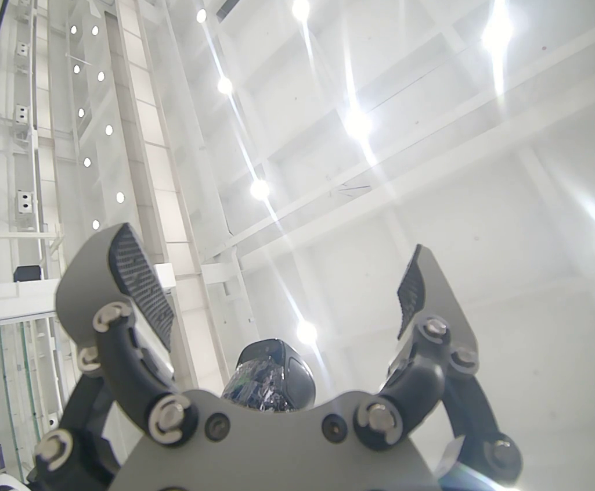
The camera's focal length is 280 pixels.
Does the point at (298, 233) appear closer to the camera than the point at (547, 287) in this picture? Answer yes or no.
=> No.
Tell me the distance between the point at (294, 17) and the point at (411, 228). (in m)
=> 3.98 metres.
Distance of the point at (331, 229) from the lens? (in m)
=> 4.60 metres.
